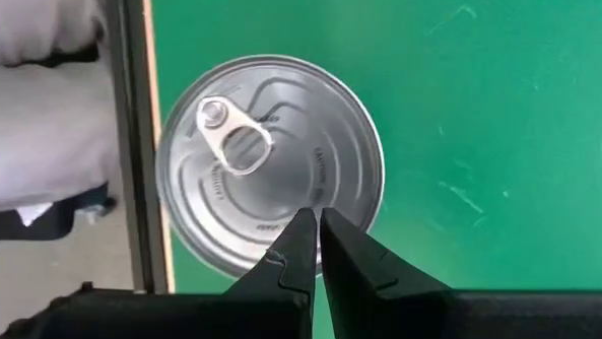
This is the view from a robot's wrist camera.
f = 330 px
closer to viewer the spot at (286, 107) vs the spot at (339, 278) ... the spot at (339, 278)
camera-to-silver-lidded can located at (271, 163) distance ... 133 millimeters
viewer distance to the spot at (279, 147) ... 132 millimeters
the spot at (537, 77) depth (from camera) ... 137 millimeters
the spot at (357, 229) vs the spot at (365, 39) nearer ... the spot at (357, 229)
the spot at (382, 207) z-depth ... 153 millimeters
